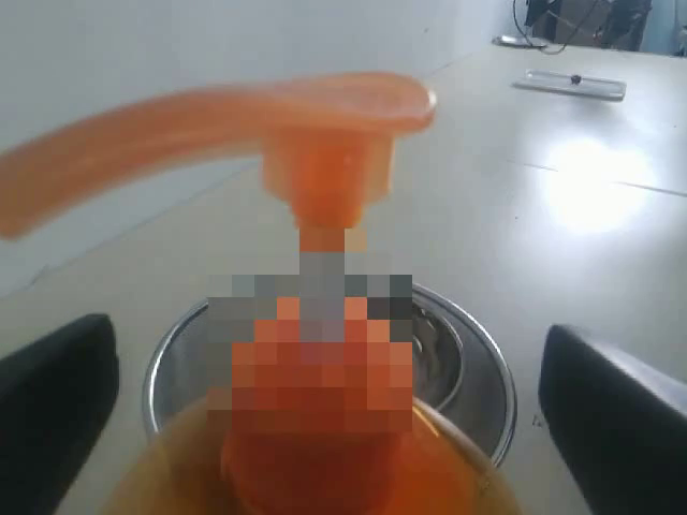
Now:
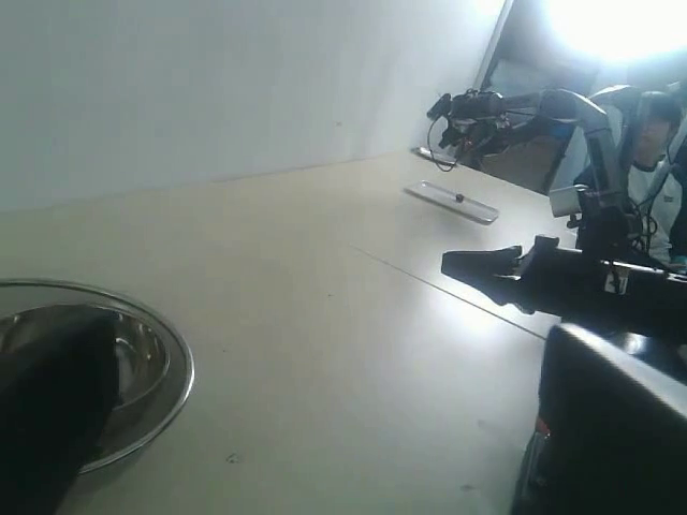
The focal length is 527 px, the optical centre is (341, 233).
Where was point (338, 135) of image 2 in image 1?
[429, 42]
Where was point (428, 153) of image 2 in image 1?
[513, 41]
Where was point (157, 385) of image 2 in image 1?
[464, 364]
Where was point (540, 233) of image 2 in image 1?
[680, 96]
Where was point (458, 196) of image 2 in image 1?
[574, 78]
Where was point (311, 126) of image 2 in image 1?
[405, 38]
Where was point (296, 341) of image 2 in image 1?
[515, 276]
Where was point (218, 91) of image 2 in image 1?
[320, 22]
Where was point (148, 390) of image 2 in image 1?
[459, 371]
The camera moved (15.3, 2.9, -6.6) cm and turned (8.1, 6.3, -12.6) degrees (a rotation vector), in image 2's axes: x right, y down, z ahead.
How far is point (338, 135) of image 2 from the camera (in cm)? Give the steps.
Same point in image 1: (429, 42)
Lens distortion: small
Without the rotation = (429, 42) rotated by (-8.1, -6.3, 12.6) degrees = (398, 140)
Parallax in x = 398 - 338 = 60 px
Pixels from centre = 398 - 341 = 57 px
Depth = (focal length * move right - pixels from centre * move ahead) / parallax = (527 * 15.3 - 57 * (-6.6)) / 60 = (8063.1 - (-376.2)) / 60 = 8439.3 / 60 = 140.7 cm
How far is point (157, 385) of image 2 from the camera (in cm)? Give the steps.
Same point in image 1: (464, 364)
Lens distortion: small
Without the rotation = (464, 364) rotated by (-8.1, -6.3, 12.6) degrees = (368, 462)
Parallax in x = 368 - 157 = 211 px
Pixels from centre = 368 - 341 = 27 px
Depth = (focal length * move right - pixels from centre * move ahead) / parallax = (527 * 15.3 - 27 * (-6.6)) / 211 = (8063.1 - (-178.2)) / 211 = 8241.3 / 211 = 39.1 cm
